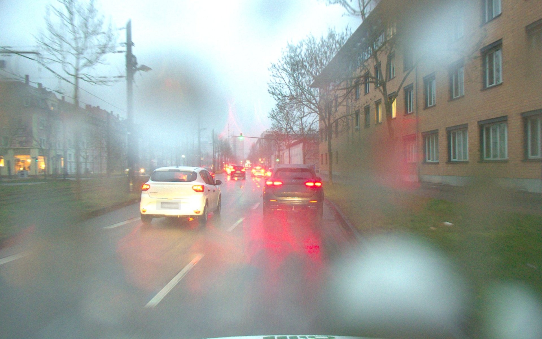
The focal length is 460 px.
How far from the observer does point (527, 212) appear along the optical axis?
11.1 meters

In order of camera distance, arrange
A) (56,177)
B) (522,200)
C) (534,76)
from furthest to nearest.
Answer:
1. (56,177)
2. (534,76)
3. (522,200)

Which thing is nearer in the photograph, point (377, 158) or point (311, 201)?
point (311, 201)

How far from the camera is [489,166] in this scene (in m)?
23.0

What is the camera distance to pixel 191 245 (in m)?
11.1

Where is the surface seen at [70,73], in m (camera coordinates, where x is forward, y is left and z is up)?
(17.18, 7.72, 3.35)

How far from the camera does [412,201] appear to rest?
15893 millimetres

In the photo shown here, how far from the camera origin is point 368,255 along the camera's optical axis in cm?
808

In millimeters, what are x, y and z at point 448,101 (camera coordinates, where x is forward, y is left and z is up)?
(27377, -10391, 3709)

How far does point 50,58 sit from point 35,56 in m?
0.63

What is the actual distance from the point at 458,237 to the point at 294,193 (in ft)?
17.8

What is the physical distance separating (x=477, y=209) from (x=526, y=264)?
7009 mm

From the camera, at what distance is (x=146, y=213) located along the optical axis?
11096 mm

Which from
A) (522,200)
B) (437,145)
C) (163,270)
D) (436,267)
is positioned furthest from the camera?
(437,145)

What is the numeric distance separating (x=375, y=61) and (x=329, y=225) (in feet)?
24.7

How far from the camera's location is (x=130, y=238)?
11.0m

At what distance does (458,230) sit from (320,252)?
443 centimetres

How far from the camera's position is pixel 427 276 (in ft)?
19.2

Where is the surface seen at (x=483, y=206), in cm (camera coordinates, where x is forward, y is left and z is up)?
(1302, -596, -109)

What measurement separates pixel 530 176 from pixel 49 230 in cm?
1860

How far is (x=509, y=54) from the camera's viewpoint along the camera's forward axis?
21021 mm

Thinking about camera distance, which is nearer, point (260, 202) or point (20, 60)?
point (260, 202)

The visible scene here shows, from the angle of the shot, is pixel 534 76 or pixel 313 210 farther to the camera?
pixel 534 76
